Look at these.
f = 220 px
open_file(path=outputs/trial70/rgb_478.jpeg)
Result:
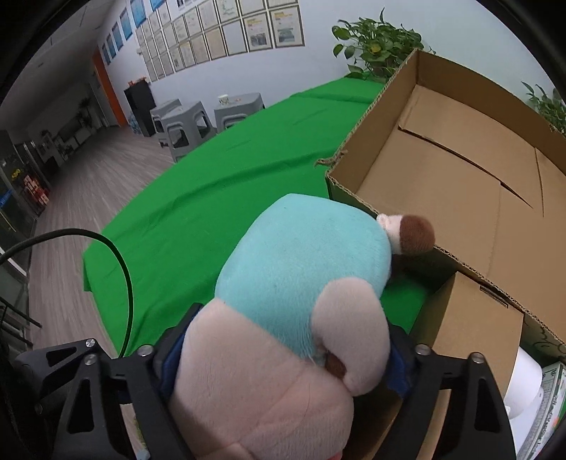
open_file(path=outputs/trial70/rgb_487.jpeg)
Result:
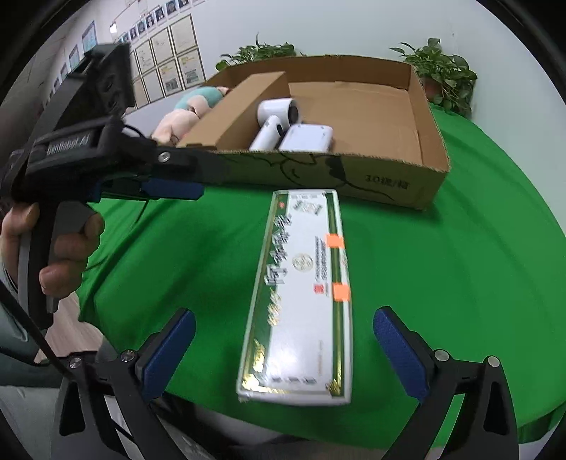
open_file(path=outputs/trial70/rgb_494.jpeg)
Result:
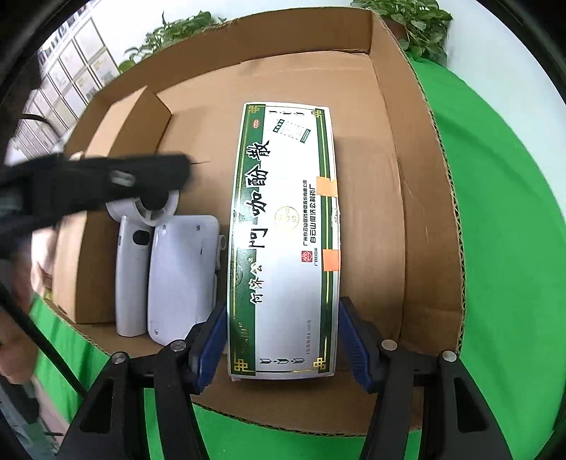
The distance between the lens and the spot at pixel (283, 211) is 5 inches.
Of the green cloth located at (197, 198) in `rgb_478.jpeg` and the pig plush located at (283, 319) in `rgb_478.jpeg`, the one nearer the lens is the pig plush.
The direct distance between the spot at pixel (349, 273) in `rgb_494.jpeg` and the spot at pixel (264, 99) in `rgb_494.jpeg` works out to 8 inches.
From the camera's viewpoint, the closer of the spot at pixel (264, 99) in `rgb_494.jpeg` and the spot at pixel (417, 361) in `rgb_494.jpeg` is the spot at pixel (417, 361) in `rgb_494.jpeg`.
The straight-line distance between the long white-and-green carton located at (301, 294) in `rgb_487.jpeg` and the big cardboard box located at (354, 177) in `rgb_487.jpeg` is 5 inches.
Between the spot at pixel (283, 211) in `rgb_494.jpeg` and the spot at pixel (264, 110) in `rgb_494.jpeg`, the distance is 3 inches.
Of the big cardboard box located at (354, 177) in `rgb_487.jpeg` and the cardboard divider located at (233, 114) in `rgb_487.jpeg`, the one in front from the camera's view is the big cardboard box.
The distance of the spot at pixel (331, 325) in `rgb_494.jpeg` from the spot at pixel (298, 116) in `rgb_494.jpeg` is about 6 inches.
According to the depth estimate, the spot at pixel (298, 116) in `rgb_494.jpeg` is 5 inches from the camera.
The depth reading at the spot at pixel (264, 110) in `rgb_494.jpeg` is 5 inches.
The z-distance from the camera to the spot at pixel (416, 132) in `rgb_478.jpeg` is 9 inches.
